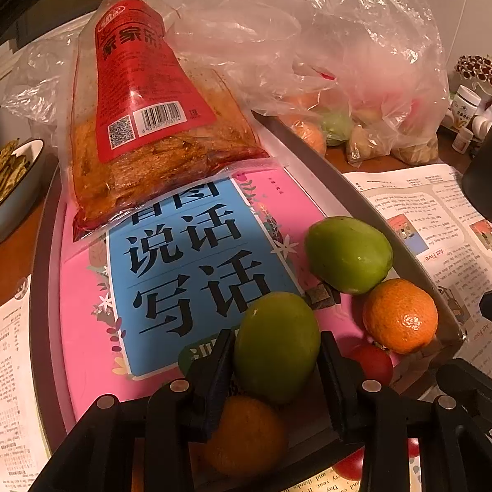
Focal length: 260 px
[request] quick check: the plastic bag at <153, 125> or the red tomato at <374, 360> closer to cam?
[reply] red tomato
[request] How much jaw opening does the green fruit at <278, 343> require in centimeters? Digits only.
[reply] 3.4
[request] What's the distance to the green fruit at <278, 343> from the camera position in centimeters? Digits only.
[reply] 9.7
